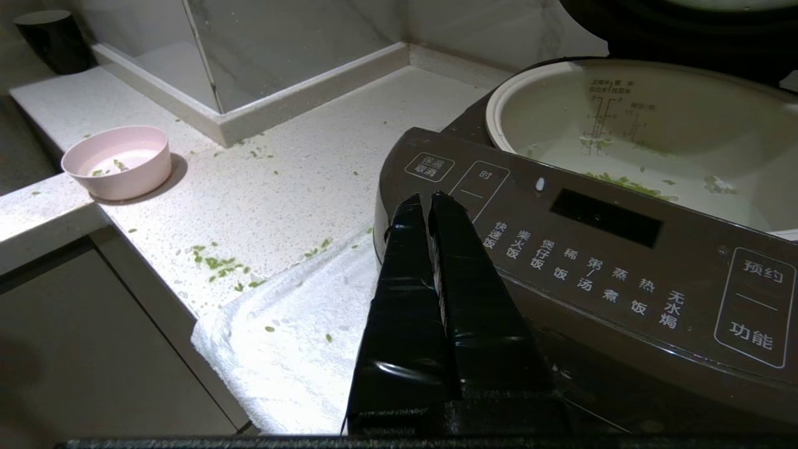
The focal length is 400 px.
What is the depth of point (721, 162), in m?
0.353
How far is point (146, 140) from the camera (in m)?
0.545
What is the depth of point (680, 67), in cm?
34.1
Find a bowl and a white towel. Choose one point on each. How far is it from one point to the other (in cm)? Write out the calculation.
Bowl: pixel (123, 151), depth ≈ 54.5 cm
White towel: pixel (283, 368), depth ≈ 32.6 cm
Gap across the image ≈ 36.1 cm
Depth gap = 54.5 - 32.6 = 21.9 cm
Straight-line distance = sqrt(gap across the image^2 + depth gap^2) = sqrt(36.1^2 + 21.9^2) = 42.2 cm
